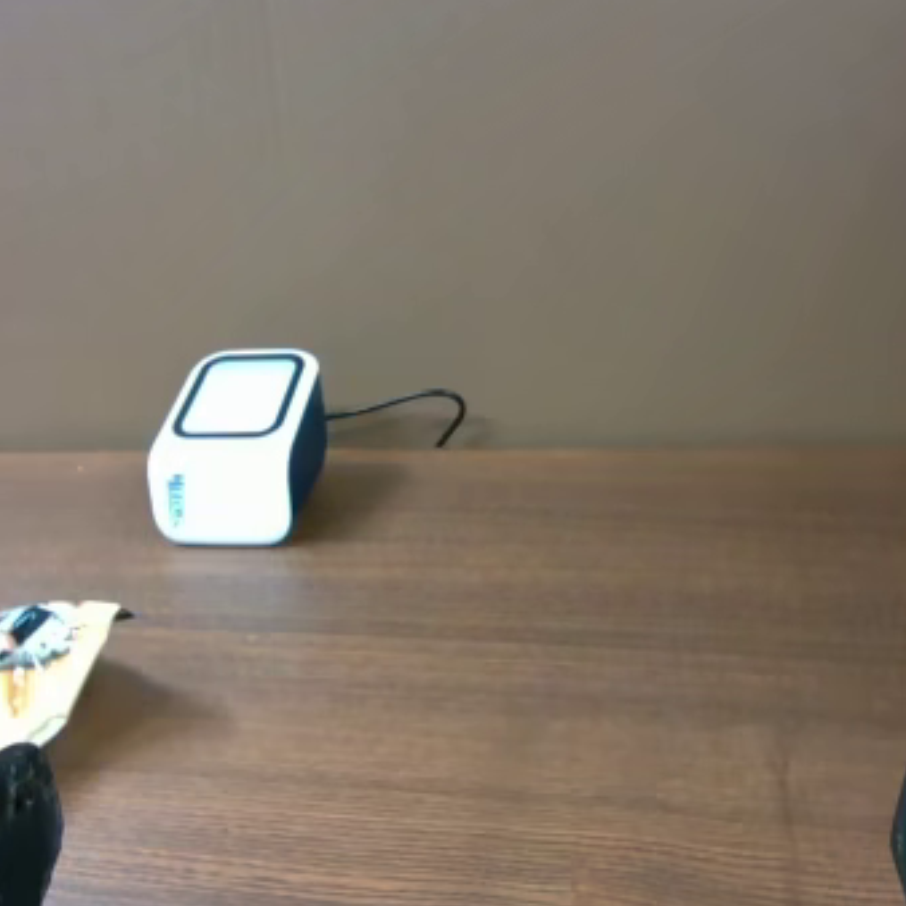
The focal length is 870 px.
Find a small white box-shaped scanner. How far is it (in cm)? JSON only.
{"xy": [237, 448], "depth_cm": 51.3}
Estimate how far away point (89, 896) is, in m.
0.306
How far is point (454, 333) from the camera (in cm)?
61.8
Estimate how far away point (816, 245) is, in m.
0.557
